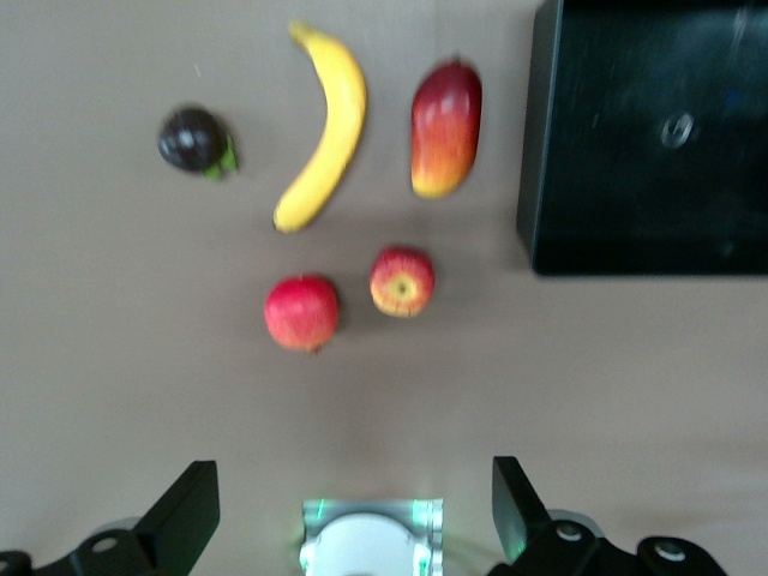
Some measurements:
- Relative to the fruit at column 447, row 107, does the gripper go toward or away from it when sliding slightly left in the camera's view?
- away from
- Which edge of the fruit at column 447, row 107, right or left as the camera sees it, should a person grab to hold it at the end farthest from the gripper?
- right
